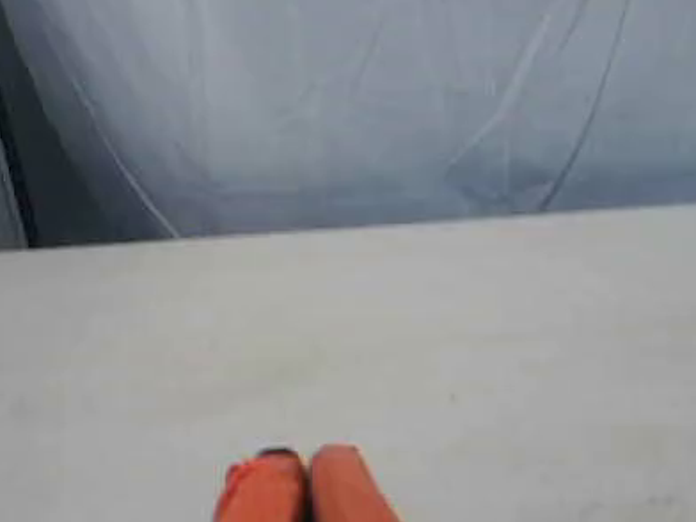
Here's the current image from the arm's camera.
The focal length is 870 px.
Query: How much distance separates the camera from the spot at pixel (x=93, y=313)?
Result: Roughly 60.3 centimeters.
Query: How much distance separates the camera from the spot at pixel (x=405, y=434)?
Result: Roughly 45.9 centimeters.
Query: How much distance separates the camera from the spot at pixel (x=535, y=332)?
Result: Roughly 54.3 centimeters.
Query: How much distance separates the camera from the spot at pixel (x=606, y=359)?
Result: Roughly 51.3 centimeters.
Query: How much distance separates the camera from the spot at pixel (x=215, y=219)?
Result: Roughly 75.8 centimeters.
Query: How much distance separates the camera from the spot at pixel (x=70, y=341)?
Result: Roughly 56.9 centimeters.
